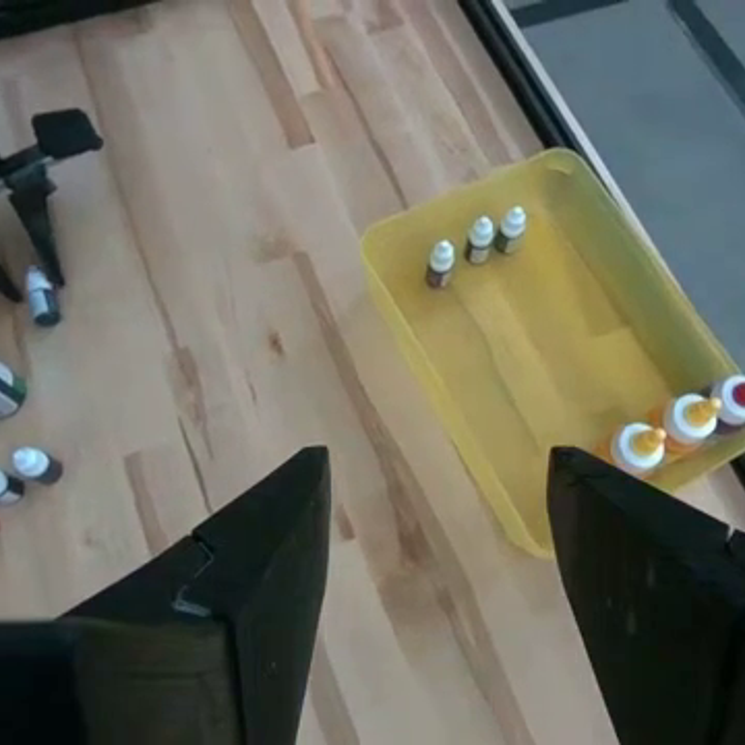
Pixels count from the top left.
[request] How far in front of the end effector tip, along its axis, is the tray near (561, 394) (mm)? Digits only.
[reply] 370
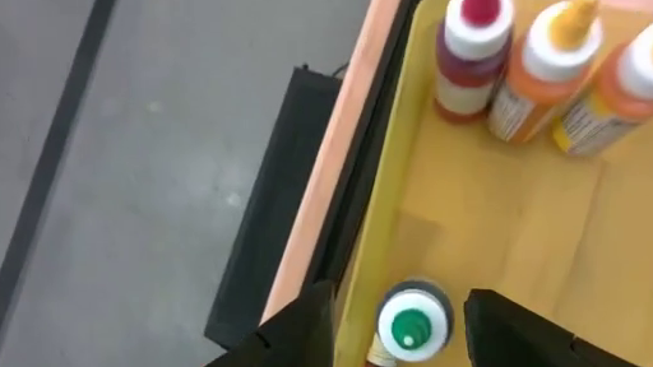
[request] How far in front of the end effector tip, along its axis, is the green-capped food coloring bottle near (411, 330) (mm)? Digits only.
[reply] 38
